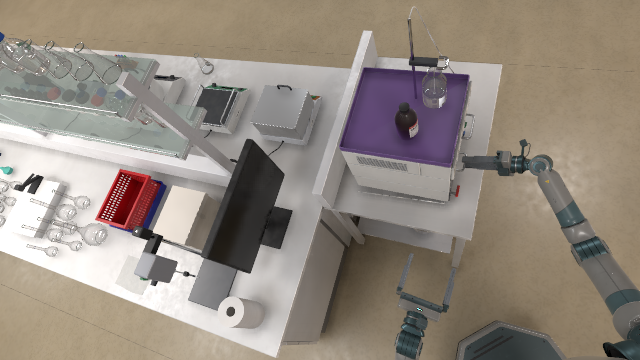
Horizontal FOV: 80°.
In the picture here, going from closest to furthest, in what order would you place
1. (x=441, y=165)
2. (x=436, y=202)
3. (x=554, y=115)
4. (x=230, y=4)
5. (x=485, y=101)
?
(x=441, y=165), (x=436, y=202), (x=485, y=101), (x=554, y=115), (x=230, y=4)

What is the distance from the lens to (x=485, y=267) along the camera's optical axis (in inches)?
89.73

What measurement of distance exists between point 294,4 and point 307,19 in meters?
0.259

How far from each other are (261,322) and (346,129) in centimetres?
93.8

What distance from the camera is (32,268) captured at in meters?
3.246

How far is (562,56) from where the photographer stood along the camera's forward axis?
2647mm

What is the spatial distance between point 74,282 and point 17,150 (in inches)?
44.29

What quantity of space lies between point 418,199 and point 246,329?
97.5 centimetres

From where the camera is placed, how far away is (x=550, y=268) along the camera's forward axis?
2184 mm

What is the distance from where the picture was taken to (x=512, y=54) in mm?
2759

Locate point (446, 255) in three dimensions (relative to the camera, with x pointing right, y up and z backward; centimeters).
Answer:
(78.7, -47.0, -236.5)

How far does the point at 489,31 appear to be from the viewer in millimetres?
2884

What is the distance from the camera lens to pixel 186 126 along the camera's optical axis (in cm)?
147.1

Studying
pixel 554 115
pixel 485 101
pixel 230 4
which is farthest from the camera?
pixel 230 4

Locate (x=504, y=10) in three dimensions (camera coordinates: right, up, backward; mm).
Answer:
(1416, 1301, -2917)

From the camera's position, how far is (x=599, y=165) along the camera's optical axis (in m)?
2.318

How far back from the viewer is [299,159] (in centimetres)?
198.2

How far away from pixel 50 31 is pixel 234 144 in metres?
3.983

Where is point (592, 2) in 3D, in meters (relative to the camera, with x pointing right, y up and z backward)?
(1.963, 1.279, -2.739)

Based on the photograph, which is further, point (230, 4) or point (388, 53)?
point (230, 4)

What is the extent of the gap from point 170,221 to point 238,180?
0.575 m

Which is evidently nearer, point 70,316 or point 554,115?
point 554,115

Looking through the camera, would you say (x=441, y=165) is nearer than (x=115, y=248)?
Yes
